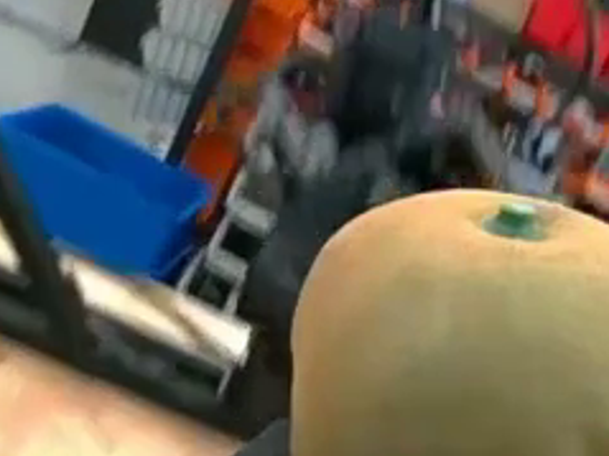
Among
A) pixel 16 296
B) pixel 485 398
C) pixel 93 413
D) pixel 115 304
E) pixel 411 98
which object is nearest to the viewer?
pixel 485 398

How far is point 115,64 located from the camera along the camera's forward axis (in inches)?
166.09

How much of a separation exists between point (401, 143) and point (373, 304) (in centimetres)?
37.9

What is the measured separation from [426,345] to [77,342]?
0.560 m

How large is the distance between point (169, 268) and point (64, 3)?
9.518ft

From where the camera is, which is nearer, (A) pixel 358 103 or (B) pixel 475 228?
(B) pixel 475 228

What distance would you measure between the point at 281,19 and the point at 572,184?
991 millimetres

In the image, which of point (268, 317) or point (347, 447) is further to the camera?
point (268, 317)

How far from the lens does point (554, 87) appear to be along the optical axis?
215.7 cm

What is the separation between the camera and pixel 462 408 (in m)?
0.075

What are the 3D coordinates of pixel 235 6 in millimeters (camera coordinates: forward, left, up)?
(2553, 196, 650)

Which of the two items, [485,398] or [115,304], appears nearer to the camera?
[485,398]

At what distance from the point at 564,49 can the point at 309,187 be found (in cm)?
190.8

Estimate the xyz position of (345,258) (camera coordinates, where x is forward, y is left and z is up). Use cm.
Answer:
(8.7, -0.4, -0.3)

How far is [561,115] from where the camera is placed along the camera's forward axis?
217.2 centimetres

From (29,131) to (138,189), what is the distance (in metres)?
0.330

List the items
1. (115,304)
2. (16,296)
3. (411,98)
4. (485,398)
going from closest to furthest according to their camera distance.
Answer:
(485,398), (411,98), (16,296), (115,304)

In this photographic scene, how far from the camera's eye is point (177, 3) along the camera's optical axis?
265.9cm

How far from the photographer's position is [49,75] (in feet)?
12.646

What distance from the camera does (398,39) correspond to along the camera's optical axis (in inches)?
18.41

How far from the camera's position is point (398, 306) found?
0.078 m

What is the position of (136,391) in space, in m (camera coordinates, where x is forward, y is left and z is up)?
(0.609, 0.122, -0.120)

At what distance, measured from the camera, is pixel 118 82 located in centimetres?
418.9
